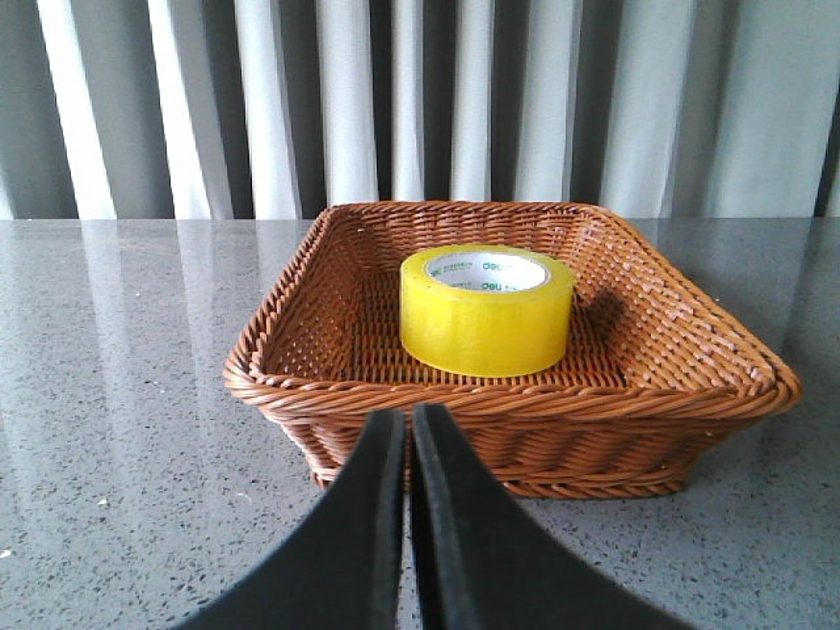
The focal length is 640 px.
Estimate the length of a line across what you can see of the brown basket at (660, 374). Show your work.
Physical size ≈ 24.0 cm
Edge pixels: (237, 345), (772, 353)
Size in the image = √((772 − 237)² + (353 − 345)²) = 535 px
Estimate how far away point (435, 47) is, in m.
0.737
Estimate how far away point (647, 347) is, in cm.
37.7
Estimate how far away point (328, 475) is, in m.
0.294
